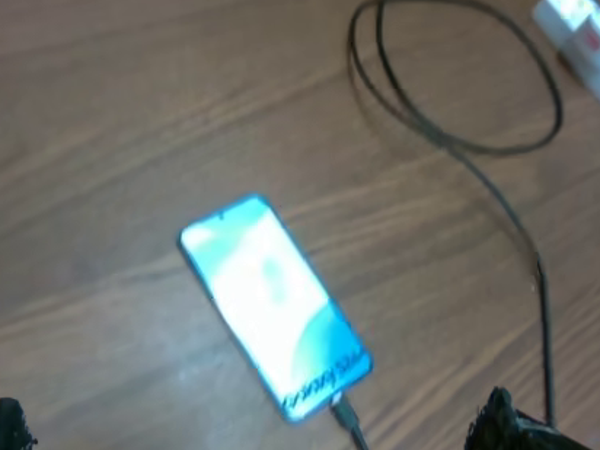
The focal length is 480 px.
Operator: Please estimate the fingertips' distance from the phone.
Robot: 24.3 cm
